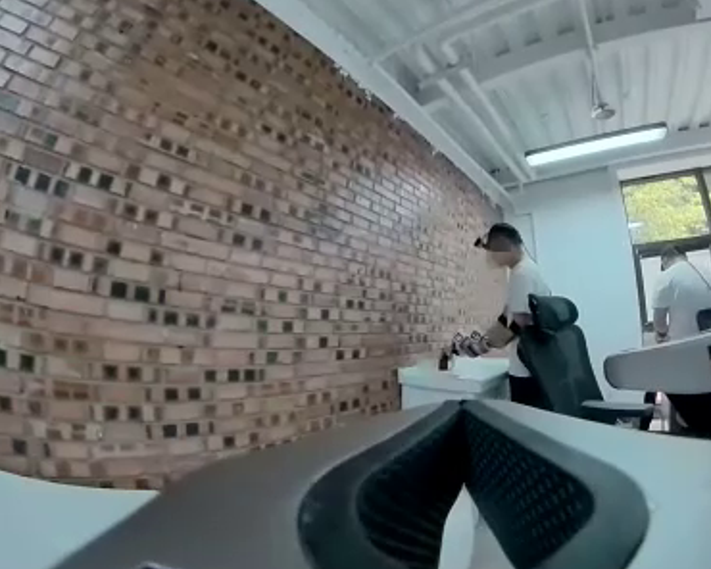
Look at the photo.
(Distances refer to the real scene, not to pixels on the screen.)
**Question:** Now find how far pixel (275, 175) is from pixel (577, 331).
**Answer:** Best guess: 1.72 metres.

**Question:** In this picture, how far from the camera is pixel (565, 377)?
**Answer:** Depth: 1.06 metres.

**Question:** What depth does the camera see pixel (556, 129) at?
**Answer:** Estimated at 2.19 metres.

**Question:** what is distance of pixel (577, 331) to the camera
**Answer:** Approximately 1.25 metres.

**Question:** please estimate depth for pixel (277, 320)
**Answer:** It's 1.28 metres away.

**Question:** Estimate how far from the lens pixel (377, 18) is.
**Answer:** Somewhere near 1.51 metres.

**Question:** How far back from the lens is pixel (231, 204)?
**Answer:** About 1.16 metres from the camera.

